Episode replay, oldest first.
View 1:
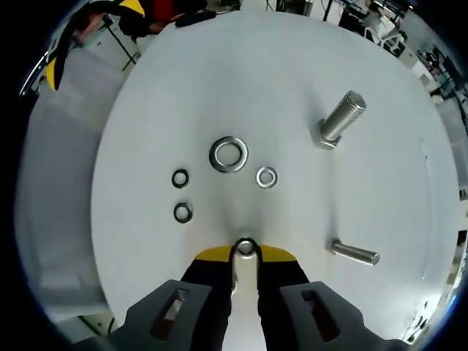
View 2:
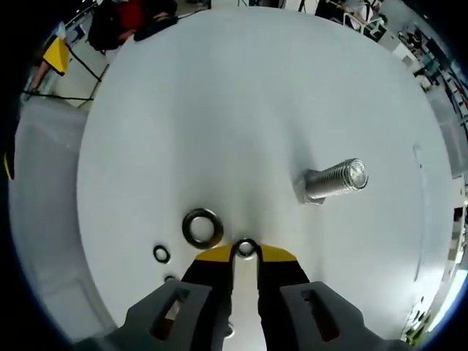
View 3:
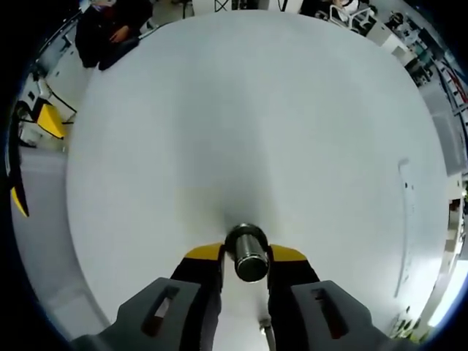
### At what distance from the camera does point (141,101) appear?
around 15.9 cm

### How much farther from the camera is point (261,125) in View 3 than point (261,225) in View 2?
2.6 cm

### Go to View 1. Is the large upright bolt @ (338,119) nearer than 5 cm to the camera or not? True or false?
false

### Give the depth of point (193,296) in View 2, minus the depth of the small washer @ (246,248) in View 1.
-7.2 cm

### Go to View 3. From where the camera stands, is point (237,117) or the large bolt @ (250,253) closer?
the large bolt @ (250,253)

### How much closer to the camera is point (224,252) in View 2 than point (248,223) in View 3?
5.1 cm

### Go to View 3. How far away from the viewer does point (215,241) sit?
around 13.8 cm

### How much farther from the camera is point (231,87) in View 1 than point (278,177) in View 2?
2.9 cm

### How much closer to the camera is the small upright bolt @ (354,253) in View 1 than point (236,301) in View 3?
4.0 cm

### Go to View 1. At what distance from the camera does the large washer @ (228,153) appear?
around 14.5 cm

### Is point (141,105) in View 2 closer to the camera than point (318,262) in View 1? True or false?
false

